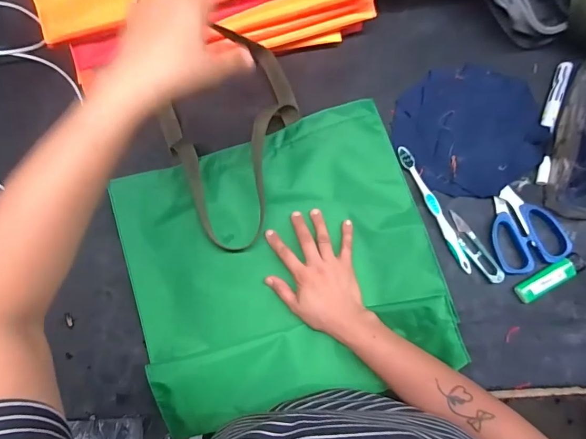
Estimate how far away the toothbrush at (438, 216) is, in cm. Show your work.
Edges: (399, 146), (470, 274)
Actual size across the line of sight ≈ 18.5 cm
Size in the image = √((470 − 399)² + (274 − 146)²) = 146 px
Focal length ≈ 360 px
Distance = focal length × actual size / size in the image = 360 × 18.5 / 146 = 45.6 cm
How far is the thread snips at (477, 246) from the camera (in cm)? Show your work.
Edges: (449, 210), (502, 282)
Actual size across the line of sight ≈ 11.1 cm
Size in the image = √((502 − 449)² + (282 − 210)²) = 89 px
Distance = focal length × actual size / size in the image = 360 × 11.1 / 89 = 44.9 cm
